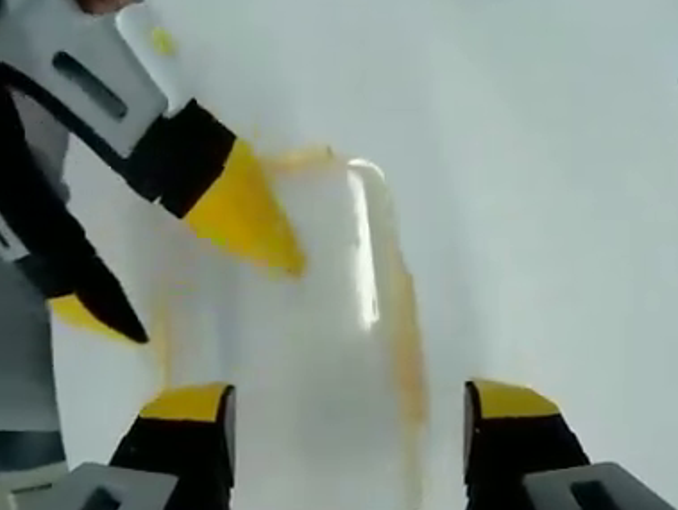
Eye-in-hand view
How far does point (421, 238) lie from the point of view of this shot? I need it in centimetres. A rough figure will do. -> 22 centimetres
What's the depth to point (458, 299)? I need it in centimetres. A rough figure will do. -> 21 centimetres
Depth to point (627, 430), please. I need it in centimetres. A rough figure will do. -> 17 centimetres
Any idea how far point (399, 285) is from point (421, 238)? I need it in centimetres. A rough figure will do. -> 3 centimetres
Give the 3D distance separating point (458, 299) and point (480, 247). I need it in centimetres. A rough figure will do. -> 3 centimetres
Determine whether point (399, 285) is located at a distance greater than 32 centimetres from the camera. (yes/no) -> no
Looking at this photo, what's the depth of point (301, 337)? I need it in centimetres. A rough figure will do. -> 22 centimetres
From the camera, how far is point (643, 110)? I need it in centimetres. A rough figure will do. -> 21 centimetres
